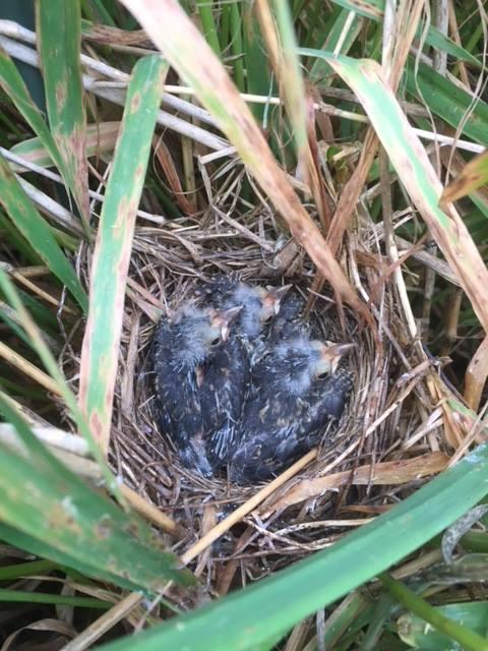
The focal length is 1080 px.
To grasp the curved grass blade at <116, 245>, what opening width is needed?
0.8 cm
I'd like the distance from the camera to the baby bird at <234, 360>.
35.3 cm
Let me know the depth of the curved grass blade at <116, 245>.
25.8 cm
